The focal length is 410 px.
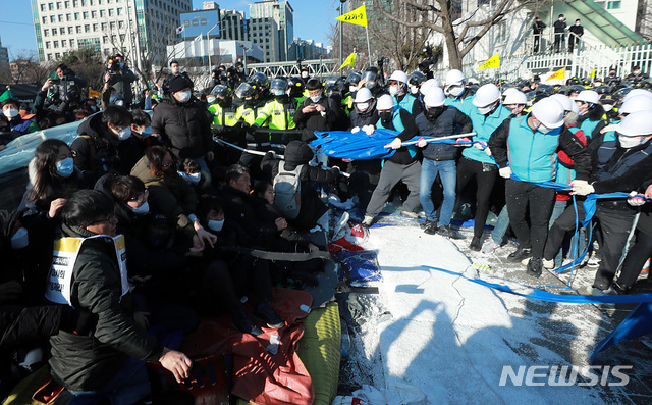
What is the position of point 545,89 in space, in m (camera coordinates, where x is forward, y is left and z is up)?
(8.70, -4.63, 2.39)

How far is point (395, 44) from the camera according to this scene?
2508cm

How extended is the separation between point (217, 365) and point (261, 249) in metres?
1.51

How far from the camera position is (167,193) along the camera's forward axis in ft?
11.3

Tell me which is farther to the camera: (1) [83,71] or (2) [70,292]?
(1) [83,71]

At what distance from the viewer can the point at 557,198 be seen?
4656 millimetres

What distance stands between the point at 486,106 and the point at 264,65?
6703 centimetres

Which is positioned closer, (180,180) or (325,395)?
(325,395)

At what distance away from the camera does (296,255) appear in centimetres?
324

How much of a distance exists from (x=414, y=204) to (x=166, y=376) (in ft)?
14.6

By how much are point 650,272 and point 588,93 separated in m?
2.34

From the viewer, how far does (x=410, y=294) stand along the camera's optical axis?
4.02 m

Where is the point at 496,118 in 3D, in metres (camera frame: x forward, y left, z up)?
(5.10, -2.11, 1.03)

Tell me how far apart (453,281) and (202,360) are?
2.89 meters

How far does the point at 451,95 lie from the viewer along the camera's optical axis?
5.98 meters

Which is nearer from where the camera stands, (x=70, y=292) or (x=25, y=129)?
(x=70, y=292)

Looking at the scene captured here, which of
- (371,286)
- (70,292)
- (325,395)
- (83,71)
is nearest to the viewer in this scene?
(70,292)

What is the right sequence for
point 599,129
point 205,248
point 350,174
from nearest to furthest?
point 205,248 < point 599,129 < point 350,174

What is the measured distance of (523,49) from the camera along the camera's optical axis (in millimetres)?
24312

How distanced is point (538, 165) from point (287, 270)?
9.31ft

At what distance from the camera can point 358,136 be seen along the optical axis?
6070 millimetres

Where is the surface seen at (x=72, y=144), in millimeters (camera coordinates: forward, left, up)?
(3959, 2430, 557)

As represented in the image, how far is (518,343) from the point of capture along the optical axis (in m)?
3.33
